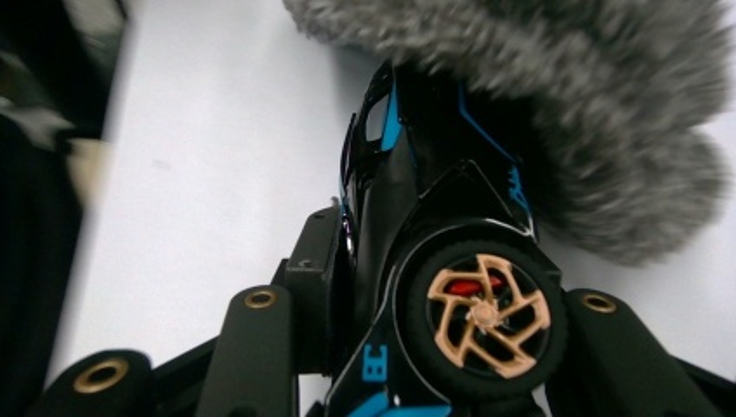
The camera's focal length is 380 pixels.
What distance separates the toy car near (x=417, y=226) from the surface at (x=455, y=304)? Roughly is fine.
Approximately 17 millimetres.

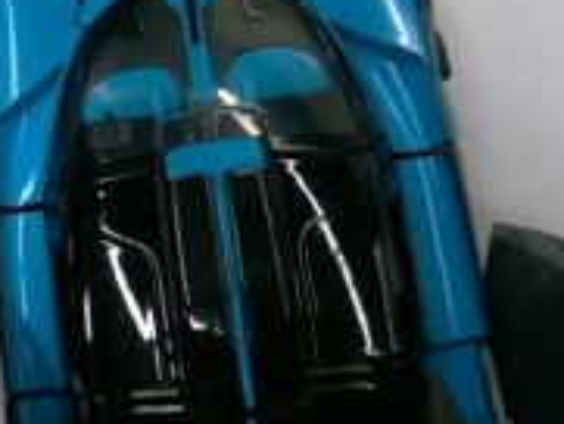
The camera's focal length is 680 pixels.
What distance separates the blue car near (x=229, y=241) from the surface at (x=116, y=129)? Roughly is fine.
Approximately 18 millimetres.

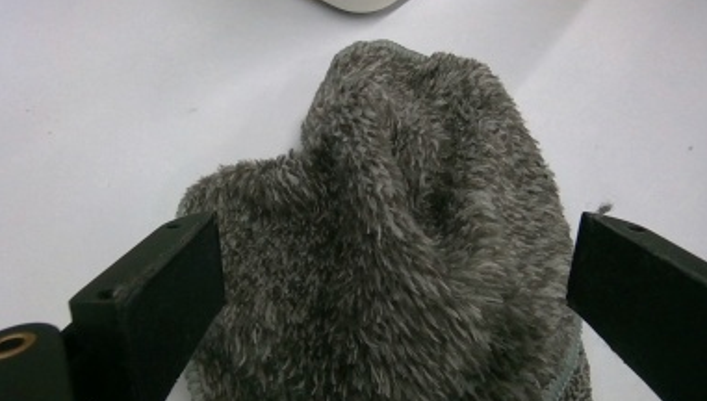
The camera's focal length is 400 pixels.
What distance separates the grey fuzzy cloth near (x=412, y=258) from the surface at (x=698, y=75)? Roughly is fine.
Approximately 258 millimetres.

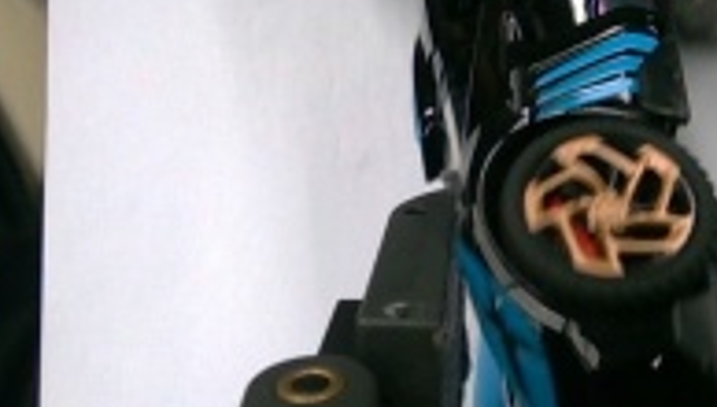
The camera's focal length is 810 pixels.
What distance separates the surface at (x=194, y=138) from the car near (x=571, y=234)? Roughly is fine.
Approximately 122 millimetres.

